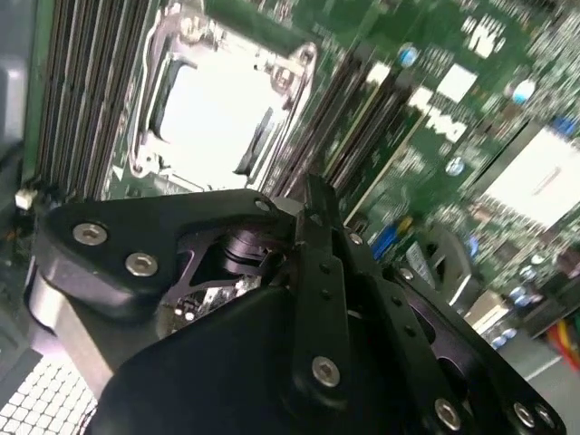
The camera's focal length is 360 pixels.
Question: Camera distance of the spot at [89, 41]? Round it. Spell it out.
Answer: sixteen centimetres

Question: In terms of distance to the camera, which is greater: the spot at [404, 359] or the spot at [390, 239]?
Answer: the spot at [390, 239]

Question: How much extra depth does the spot at [415, 168] have over the spot at [375, 24]? Round it. Spell it out.
Answer: three centimetres

Question: Report the depth value at the socket seen at [213, 109]. Round it. Spell it out.
Answer: seventeen centimetres

